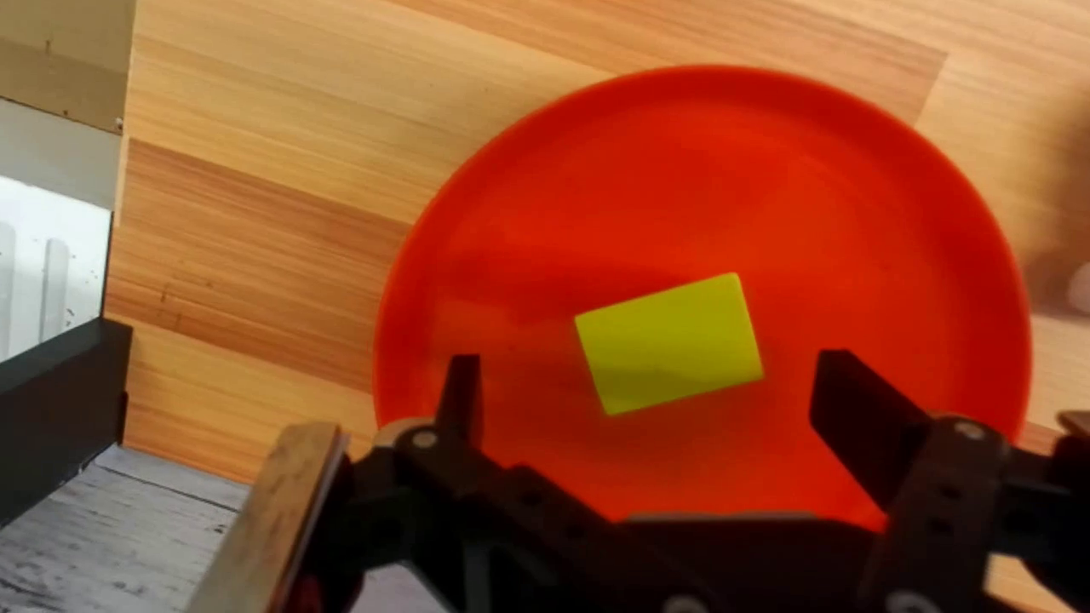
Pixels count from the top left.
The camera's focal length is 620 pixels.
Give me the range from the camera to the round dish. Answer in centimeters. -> 18.7
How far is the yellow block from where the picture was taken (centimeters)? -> 18.6
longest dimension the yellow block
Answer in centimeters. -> 5.0
